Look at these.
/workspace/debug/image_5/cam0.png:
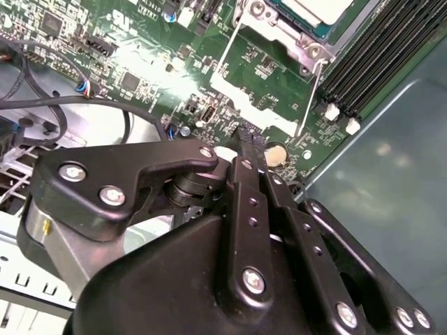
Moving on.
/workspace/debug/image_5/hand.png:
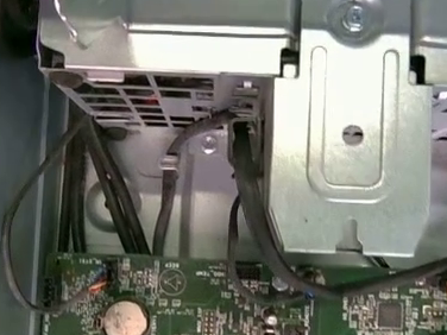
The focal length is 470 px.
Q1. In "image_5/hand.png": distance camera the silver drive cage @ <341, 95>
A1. ~5.7 inches

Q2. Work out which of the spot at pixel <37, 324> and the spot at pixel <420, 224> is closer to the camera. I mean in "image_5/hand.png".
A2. the spot at pixel <420, 224>

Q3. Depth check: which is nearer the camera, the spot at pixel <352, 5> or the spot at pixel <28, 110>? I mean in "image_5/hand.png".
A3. the spot at pixel <352, 5>

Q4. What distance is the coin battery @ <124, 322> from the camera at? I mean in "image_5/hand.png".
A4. ~8.2 inches

